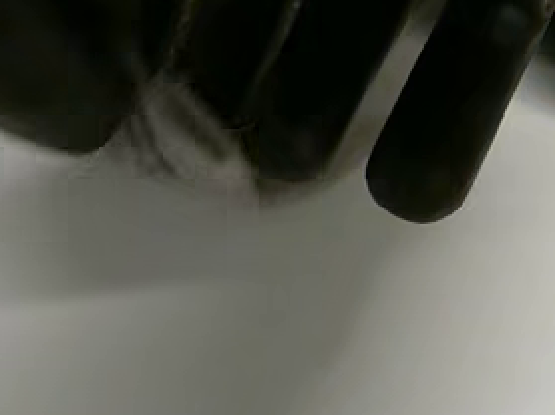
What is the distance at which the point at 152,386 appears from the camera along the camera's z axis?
0.561 feet

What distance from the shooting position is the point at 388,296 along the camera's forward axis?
0.637 feet

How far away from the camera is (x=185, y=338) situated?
0.18m

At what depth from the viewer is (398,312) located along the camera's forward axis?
193mm

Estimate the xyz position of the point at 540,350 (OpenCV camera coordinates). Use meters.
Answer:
(0.063, 0.035, 0.197)

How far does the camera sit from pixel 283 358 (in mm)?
181

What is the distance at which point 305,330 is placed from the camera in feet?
0.61

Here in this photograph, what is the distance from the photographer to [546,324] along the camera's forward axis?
0.20 meters

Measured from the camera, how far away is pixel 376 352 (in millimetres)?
187

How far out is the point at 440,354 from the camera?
19.1cm
